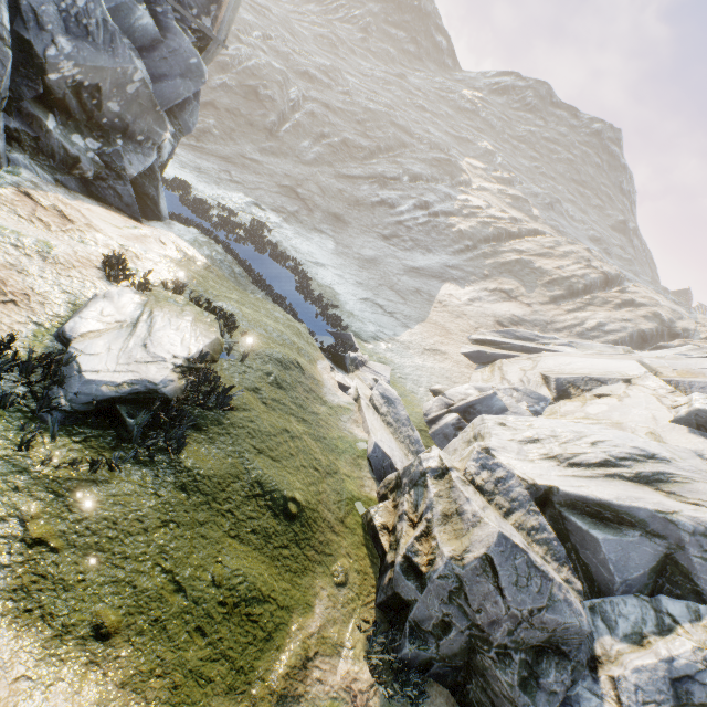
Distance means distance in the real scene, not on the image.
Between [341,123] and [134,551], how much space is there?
45.1 meters

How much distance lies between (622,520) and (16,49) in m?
14.8

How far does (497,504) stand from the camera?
637cm

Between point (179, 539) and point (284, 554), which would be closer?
point (179, 539)

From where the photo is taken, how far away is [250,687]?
12.0ft

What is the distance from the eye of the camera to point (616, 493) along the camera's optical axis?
7.12 m

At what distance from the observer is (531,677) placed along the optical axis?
491cm

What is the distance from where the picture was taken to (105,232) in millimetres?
8141

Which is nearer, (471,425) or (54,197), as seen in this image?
(54,197)

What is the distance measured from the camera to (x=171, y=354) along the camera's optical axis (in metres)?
5.79

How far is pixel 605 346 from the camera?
74.2ft

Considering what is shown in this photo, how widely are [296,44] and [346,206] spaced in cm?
3771

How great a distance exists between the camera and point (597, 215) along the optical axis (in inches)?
2869

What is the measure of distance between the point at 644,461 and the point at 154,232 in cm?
1413

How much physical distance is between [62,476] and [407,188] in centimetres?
3722

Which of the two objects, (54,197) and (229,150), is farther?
(229,150)

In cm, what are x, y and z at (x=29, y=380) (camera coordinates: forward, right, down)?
(430, -395, 33)

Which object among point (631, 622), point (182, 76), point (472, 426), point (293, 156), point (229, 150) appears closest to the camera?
point (631, 622)

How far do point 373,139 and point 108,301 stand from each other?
4237 cm

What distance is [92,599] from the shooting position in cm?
327

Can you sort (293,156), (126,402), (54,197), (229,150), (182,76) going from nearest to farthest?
(126,402) < (54,197) < (182,76) < (229,150) < (293,156)

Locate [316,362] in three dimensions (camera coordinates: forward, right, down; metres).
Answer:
(11.07, -1.16, 0.29)

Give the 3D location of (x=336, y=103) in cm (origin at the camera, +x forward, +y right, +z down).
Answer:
(4169, -202, -2951)
